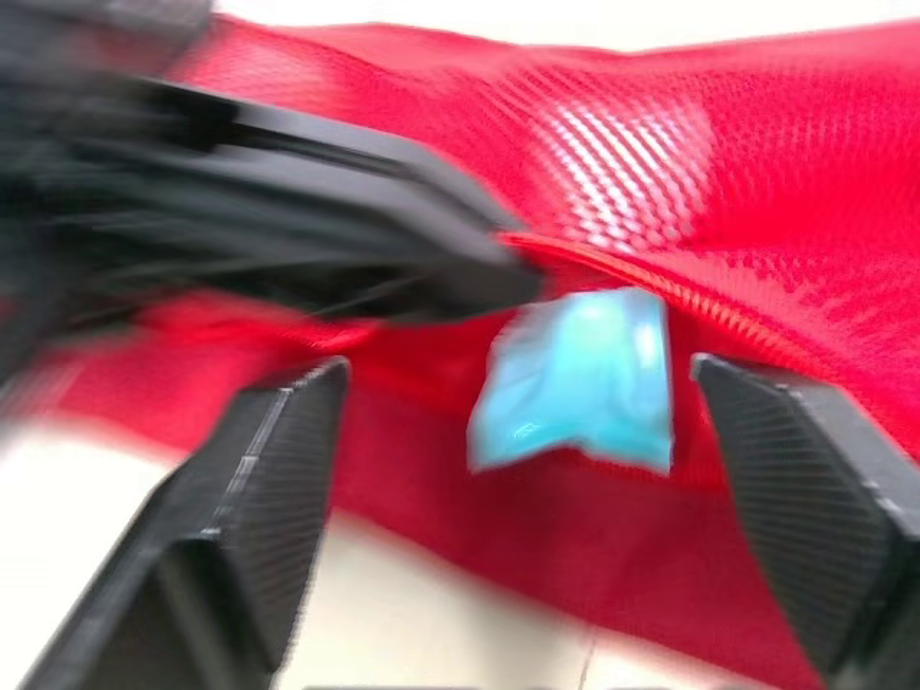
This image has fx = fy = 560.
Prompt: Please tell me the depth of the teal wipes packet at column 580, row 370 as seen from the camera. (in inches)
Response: 4.7 in

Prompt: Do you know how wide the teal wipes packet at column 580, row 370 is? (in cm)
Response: 3.9 cm

